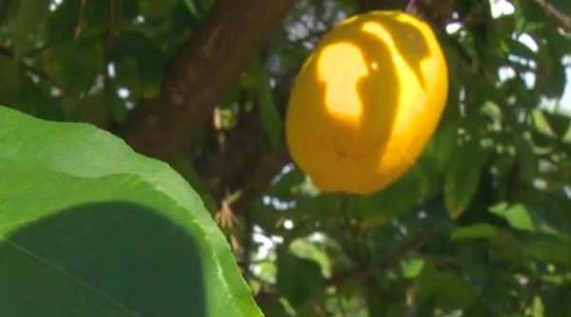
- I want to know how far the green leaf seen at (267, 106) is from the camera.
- 116.6 centimeters
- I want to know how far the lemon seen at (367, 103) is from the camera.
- 100.4 centimeters
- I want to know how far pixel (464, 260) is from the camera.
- 129.9 centimeters
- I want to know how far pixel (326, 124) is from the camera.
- 100.9 centimeters
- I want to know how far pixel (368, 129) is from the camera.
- 100.9 centimeters
